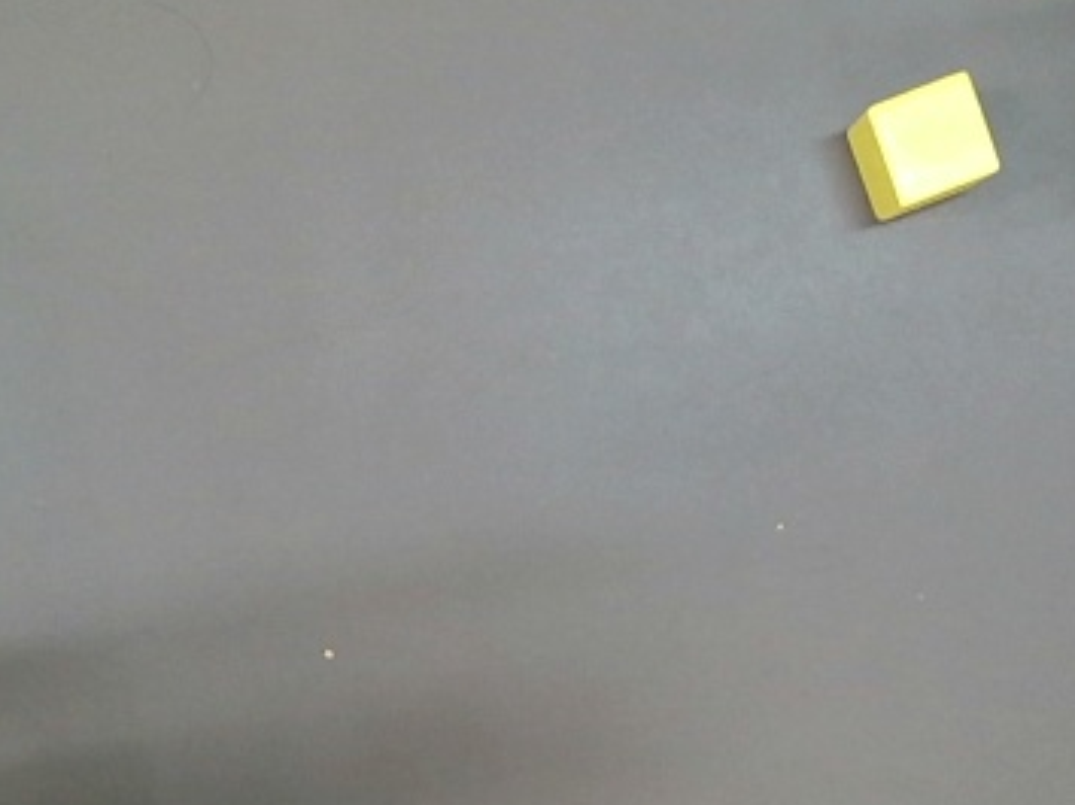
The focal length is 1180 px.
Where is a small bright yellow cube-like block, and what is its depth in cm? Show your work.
Pixel: (924, 147)
Edges: (861, 170), (985, 122)
Span in pixels = sqrt((985 - 861)^2 + (170 - 122)^2) = 133 px
Actual span ≈ 6.0 cm
Distance from the camera = focal length * actual span / span in pixels = 1180 * 6.0 / 133 = 53.2 cm
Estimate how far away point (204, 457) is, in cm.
61.4
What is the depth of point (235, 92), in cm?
59.3
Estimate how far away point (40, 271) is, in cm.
60.6
